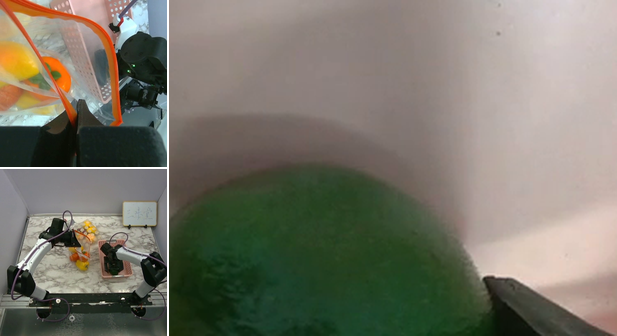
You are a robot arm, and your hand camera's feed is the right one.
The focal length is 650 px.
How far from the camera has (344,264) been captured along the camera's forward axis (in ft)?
0.352

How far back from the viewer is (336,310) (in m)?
0.104

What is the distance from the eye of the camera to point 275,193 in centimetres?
11.6

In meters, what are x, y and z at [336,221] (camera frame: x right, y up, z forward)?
(-0.010, -0.009, 0.112)

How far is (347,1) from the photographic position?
112 millimetres

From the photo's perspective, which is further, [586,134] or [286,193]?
[586,134]

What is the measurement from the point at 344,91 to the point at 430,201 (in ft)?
0.123

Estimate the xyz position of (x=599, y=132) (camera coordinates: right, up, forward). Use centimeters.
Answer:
(4.5, 0.8, 14.7)

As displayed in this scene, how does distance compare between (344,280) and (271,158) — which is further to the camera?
(271,158)

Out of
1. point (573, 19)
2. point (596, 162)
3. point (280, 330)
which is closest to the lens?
point (280, 330)

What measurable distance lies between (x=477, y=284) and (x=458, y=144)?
0.098 feet

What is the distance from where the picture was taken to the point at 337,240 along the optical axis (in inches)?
4.31

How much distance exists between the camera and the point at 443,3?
117mm

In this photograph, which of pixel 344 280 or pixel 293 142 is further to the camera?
pixel 293 142

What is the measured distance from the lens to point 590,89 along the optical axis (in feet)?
0.455

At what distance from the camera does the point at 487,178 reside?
148 mm

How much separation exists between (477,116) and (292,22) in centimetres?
4.4

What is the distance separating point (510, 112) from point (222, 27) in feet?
0.200

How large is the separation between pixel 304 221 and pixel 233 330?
0.86 inches

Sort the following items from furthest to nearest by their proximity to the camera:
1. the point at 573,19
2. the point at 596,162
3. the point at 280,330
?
the point at 596,162
the point at 573,19
the point at 280,330

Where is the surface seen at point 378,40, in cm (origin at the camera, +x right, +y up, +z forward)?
(-0.3, 2.3, 11.9)

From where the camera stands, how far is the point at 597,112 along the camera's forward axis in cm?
14.3

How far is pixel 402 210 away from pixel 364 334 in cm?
2.8
